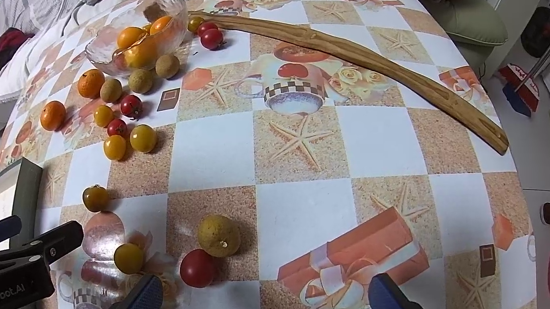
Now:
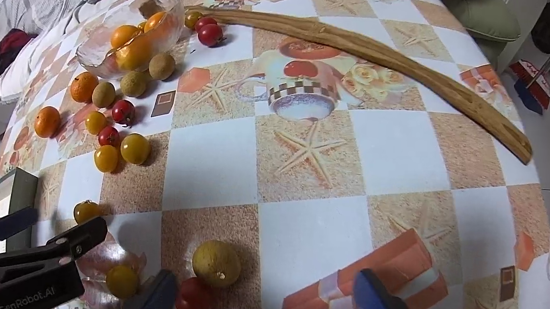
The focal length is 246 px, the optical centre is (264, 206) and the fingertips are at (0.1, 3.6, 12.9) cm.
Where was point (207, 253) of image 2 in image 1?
[212, 224]
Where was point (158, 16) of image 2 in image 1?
[164, 20]
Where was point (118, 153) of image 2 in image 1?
[126, 143]
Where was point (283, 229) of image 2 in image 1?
[277, 206]
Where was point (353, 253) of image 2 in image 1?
[340, 227]
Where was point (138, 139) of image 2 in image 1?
[146, 129]
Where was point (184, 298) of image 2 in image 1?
[189, 266]
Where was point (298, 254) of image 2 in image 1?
[291, 228]
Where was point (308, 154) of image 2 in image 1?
[299, 143]
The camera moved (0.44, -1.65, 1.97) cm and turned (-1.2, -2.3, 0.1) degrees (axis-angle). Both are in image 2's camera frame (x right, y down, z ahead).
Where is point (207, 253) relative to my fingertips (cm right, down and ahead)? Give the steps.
Match in image 1: (212, 224)
Lens distortion: small
Corrected for the turn = (212, 224) rotated by (1.2, 2.3, -0.1) degrees = (222, 219)
Parallax in y = 219 − 253 = -34 px
Pixels from centre = 219 − 206 = 13 px
Depth = (focal length × move down − pixels from centre × move ahead) / parallax = (246 × (-1.65) − 13 × 1.97) / (-34) = (-405.9 − 25.61) / (-34) = -431.51 / (-34) = 12.7 cm
Right of the camera ≈ -3.1 cm
Down from the camera ≈ 2.5 cm
Offset = (right, down, depth) − fingertips = (-3.1, 2.5, 12.7) − (0.1, 3.6, 12.9) = (-3.2, -1.1, -0.2) cm
Between the fingers? maybe
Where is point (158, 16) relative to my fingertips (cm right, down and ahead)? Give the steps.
Match in image 1: (164, 20)
Lens distortion: too large to triangulate
Depth by eye ≈ 17.5 cm
Right of the camera ≈ -10.8 cm
Down from the camera ≈ -19.2 cm
Offset = (right, down, depth) − fingertips = (-10.8, -19.2, 17.5) − (0.1, 3.6, 12.9) = (-10.9, -22.8, 4.6) cm
Between the fingers? no
